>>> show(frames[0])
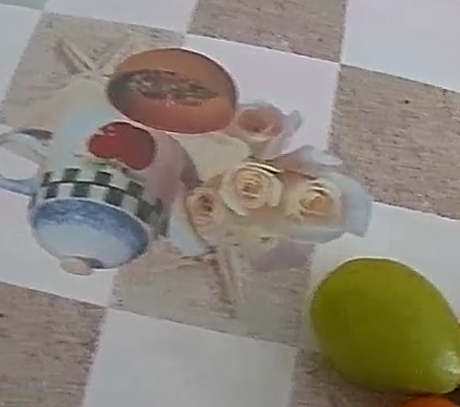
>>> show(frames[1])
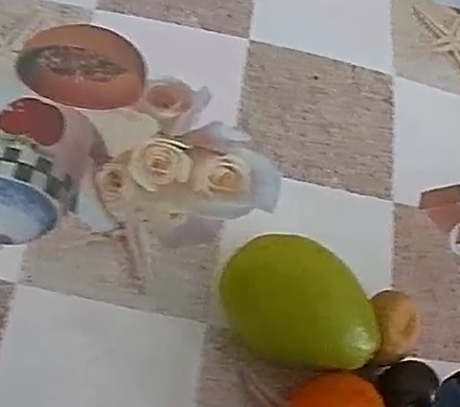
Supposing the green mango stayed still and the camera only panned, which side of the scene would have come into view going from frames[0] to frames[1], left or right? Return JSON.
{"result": "right"}
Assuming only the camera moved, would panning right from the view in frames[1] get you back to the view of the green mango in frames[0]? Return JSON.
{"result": "no"}
